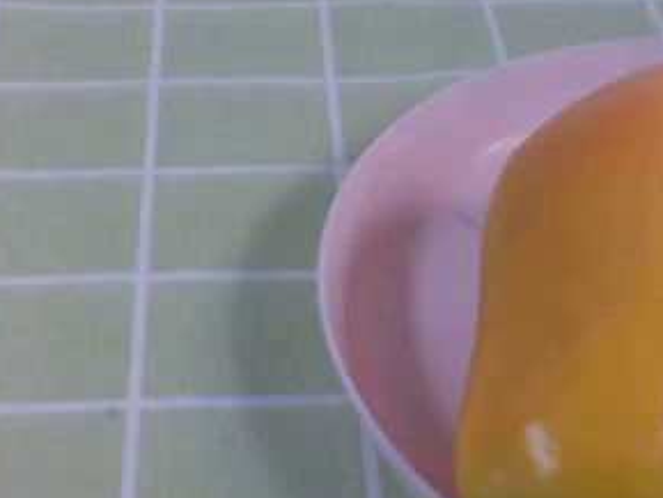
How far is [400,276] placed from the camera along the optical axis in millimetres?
318

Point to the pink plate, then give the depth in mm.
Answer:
(398, 292), 314 mm

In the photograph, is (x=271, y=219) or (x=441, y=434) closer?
(x=441, y=434)

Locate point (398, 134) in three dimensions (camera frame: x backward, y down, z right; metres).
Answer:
(-0.335, -0.028, 0.016)

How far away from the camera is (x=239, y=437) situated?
0.287m

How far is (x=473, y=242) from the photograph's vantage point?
0.331 meters

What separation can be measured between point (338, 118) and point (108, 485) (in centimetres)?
13.7

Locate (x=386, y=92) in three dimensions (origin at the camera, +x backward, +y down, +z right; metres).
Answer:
(-0.384, -0.043, 0.015)

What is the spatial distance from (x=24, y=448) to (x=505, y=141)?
14.4cm

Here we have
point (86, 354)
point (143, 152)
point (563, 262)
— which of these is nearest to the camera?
point (563, 262)

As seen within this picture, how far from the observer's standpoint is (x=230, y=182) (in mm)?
353

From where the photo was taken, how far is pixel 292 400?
0.295 meters

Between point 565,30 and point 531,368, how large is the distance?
0.644 feet

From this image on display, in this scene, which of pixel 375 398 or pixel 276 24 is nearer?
pixel 375 398

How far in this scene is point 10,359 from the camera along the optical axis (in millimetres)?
303

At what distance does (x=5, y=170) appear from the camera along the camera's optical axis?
35.5cm

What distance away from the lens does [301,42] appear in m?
0.403

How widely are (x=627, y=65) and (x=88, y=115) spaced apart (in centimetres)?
14.3
